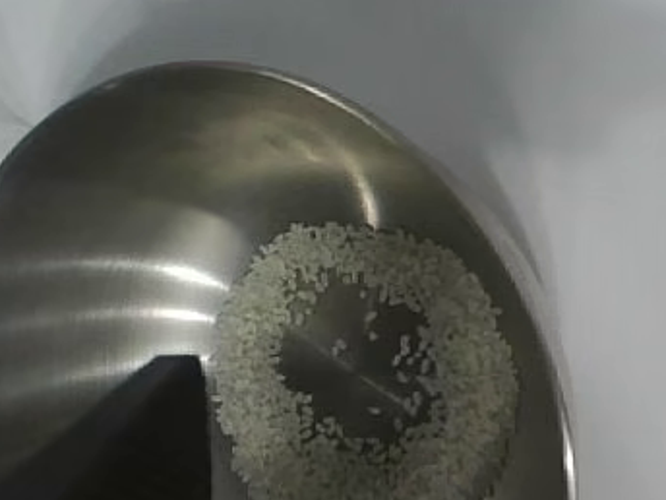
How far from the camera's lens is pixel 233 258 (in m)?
0.35

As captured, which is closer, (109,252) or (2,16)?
(109,252)

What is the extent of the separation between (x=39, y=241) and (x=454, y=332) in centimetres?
13.0

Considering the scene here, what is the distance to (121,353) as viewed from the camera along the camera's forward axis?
340 mm

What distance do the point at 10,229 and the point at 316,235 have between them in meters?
0.10

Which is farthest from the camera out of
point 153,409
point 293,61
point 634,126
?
point 293,61

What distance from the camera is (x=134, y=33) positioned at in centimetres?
38.6

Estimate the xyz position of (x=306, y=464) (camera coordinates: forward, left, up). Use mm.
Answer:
(349, 8, -72)

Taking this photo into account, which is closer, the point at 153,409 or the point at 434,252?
the point at 153,409

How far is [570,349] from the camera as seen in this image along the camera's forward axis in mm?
316

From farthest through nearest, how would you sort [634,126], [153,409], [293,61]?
[293,61], [634,126], [153,409]

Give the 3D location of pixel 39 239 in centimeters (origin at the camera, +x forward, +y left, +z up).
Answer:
(30.5, 8.5, 0.4)

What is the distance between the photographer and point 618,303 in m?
0.31

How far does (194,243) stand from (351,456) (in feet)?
0.29

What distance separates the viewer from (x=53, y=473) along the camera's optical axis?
9.5cm

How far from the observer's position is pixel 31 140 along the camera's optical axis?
0.923 feet

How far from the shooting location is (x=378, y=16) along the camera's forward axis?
0.34 metres

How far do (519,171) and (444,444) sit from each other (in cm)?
9.3

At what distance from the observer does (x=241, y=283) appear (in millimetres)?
354

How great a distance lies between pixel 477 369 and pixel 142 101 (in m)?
0.13

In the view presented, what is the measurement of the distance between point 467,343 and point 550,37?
0.10 metres

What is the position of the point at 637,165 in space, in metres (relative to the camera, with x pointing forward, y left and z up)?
(0.304, -0.096, 0.026)
